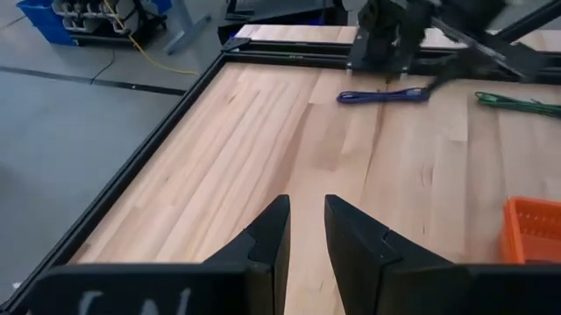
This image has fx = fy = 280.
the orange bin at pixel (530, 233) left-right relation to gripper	Right
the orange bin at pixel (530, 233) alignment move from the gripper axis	28 cm right and 14 cm down
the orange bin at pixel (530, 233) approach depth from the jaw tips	19 cm
